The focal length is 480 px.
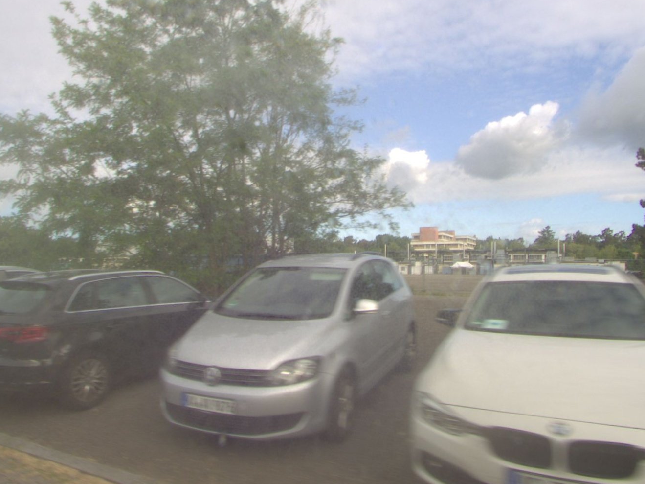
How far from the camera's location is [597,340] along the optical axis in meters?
3.64

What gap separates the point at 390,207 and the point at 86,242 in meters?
8.77

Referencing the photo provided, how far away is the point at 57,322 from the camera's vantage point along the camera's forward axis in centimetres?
474

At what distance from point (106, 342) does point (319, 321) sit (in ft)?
8.22

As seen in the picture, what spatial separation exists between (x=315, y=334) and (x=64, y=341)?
2660 mm

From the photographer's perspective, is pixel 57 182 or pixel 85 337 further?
pixel 57 182

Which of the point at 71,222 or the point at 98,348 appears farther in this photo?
the point at 71,222

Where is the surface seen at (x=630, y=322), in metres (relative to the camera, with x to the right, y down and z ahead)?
(2.73, 0.70, 4.43)

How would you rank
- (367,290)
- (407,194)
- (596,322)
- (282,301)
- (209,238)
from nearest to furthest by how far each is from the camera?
1. (596,322)
2. (282,301)
3. (367,290)
4. (209,238)
5. (407,194)

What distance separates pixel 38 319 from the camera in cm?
462

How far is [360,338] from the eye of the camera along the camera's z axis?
444 cm

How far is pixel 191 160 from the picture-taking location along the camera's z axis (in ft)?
38.0

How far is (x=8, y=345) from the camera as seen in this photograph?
446 cm

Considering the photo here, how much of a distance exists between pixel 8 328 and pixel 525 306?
5.32 m

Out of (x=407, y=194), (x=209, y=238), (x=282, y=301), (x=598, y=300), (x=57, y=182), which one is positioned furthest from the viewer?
(x=407, y=194)

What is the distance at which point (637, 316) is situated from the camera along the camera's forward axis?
4.34m

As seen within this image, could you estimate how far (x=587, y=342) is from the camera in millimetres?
3429

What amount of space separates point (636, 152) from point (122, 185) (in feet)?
142

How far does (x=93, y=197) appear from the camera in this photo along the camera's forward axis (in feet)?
33.2

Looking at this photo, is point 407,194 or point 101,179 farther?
point 407,194

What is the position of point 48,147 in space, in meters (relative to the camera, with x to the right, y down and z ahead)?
(-6.45, -2.13, 11.01)

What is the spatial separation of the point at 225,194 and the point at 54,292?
6.91 meters

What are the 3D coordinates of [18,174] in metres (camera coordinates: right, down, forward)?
(-7.14, -1.53, 10.92)
